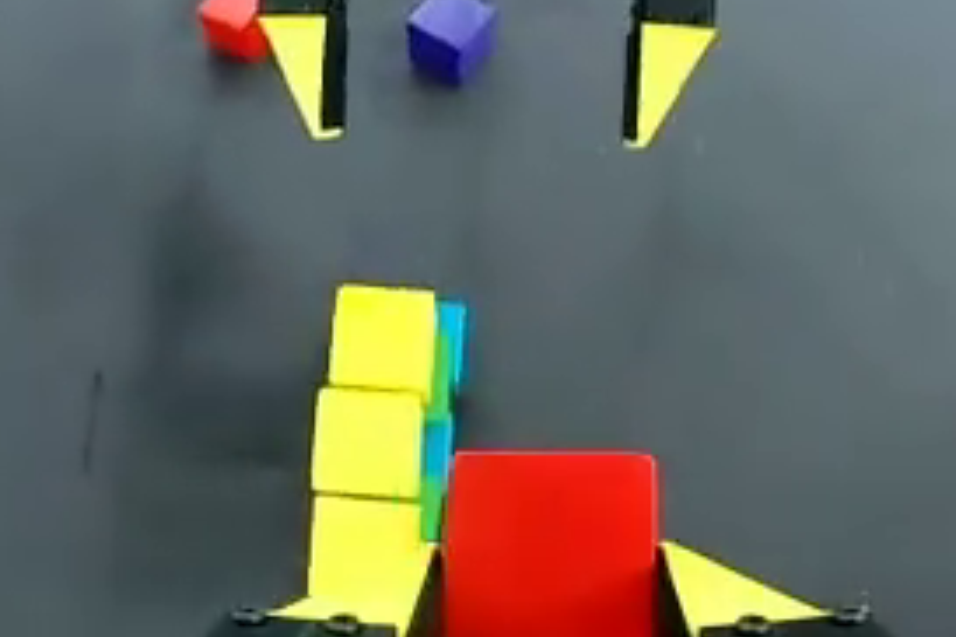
Wider than 0.06m? I mean the yellow cube at [383, 327].
A) Yes B) No
=> B
Which has the lower depth value, the yellow cube at [383, 327] or the purple cube at [453, 29]?
A) the yellow cube B) the purple cube
=> A
